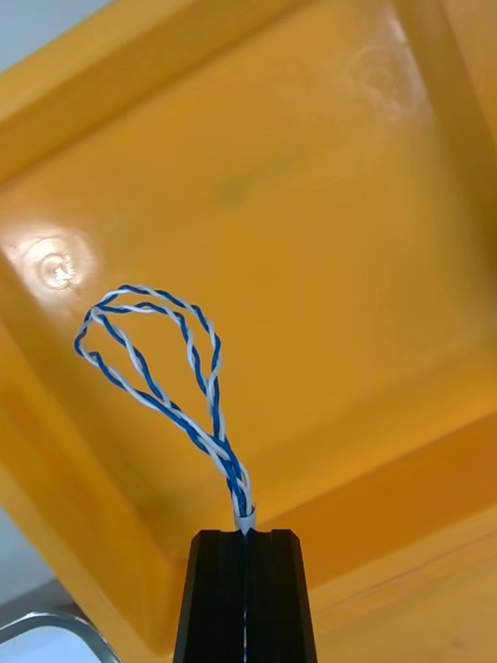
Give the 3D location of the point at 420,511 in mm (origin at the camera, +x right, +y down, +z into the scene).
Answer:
(99, 103, 267)

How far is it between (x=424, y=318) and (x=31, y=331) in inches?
9.44

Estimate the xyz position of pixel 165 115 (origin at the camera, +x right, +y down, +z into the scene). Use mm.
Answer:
(-45, -118, 248)

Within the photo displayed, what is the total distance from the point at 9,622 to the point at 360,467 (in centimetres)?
25.2

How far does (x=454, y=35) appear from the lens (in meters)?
0.239

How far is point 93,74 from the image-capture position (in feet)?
0.624

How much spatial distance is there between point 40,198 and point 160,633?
0.264 m

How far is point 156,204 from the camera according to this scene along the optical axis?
261mm

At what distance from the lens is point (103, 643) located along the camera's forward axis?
1.009ft

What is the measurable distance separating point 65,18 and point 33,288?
146mm

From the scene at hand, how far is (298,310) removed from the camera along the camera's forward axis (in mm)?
279

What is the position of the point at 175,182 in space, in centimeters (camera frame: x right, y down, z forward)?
(-4.1, -8.4, 25.8)

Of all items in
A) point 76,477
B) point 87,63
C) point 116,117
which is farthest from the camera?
point 76,477

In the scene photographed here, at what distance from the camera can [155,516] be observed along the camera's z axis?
318 millimetres

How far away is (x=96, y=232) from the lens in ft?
0.867

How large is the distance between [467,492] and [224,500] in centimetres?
15.1

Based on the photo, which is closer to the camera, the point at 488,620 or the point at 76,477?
the point at 76,477

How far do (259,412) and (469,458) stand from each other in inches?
5.14

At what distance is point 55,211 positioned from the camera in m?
0.260

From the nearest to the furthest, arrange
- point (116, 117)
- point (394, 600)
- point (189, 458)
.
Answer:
point (116, 117), point (189, 458), point (394, 600)

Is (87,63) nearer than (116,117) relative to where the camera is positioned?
Yes

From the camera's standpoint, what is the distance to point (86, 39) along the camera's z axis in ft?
0.578

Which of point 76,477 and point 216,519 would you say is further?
point 216,519
